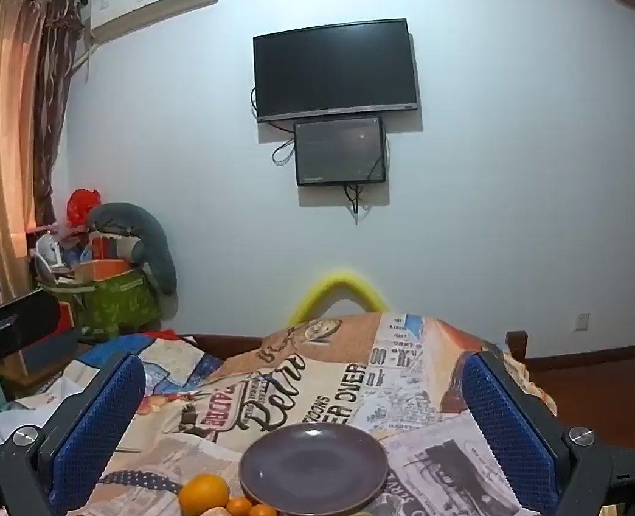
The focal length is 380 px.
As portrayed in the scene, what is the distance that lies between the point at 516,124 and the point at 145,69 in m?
1.951

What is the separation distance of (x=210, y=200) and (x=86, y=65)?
1327 mm

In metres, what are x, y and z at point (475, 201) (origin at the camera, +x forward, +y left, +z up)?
(1.577, -0.710, 0.249)

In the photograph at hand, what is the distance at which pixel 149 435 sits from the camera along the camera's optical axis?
52.2 centimetres

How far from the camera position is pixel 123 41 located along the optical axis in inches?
69.42

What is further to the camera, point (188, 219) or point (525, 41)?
point (188, 219)

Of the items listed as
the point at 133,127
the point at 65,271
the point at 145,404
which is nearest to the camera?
the point at 145,404

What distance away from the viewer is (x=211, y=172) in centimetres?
179.5

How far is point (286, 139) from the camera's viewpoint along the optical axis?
1698mm

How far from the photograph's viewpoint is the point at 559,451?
0.066 metres

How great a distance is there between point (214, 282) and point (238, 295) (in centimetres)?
14.7

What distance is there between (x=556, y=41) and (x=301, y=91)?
51.19 inches

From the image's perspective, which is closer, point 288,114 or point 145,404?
point 145,404

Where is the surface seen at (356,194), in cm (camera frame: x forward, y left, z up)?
(167.9, -17.5, 28.6)

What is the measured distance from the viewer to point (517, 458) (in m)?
0.079

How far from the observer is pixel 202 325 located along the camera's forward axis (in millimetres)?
1959

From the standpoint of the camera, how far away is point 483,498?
0.369 meters

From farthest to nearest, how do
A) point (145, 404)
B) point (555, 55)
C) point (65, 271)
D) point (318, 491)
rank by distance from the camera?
1. point (65, 271)
2. point (555, 55)
3. point (145, 404)
4. point (318, 491)

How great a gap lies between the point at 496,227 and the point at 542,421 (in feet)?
5.540

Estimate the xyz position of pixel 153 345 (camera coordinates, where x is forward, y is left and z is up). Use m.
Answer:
(1.208, 0.571, -0.308)

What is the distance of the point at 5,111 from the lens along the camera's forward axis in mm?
1393

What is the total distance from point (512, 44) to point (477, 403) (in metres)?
1.871
